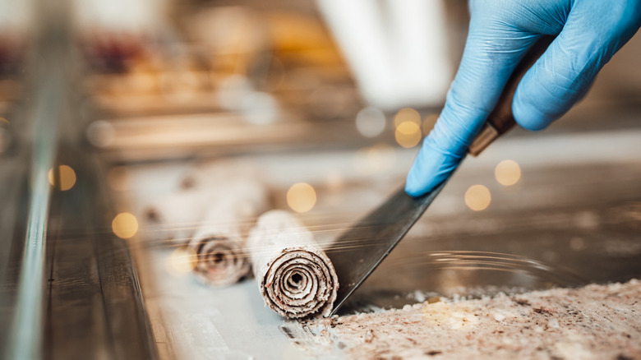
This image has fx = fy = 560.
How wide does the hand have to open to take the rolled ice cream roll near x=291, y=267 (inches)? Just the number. 1.1
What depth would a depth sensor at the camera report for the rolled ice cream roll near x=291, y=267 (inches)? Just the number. 8.5
